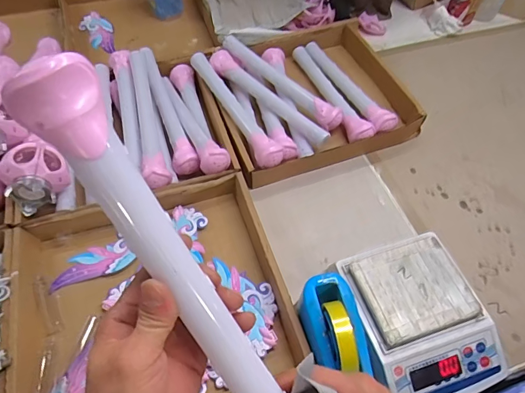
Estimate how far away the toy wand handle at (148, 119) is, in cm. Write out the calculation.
Endpoints: (130, 52), (161, 186)
Physical span ≈ 26.1 cm
Span in the image = √((161 − 130)² + (186 − 52)²) = 138 px
Focal length ≈ 400 px
Depth = focal length × physical span ÷ span in the image = 400 × 26.1 ÷ 138 = 75.7 cm
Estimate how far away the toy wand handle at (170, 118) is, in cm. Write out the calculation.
Endpoints: (150, 49), (187, 175)
Physical span ≈ 25.8 cm
Span in the image = √((187 − 150)² + (175 − 49)²) = 131 px
Depth = focal length × physical span ÷ span in the image = 400 × 25.8 ÷ 131 = 78.8 cm
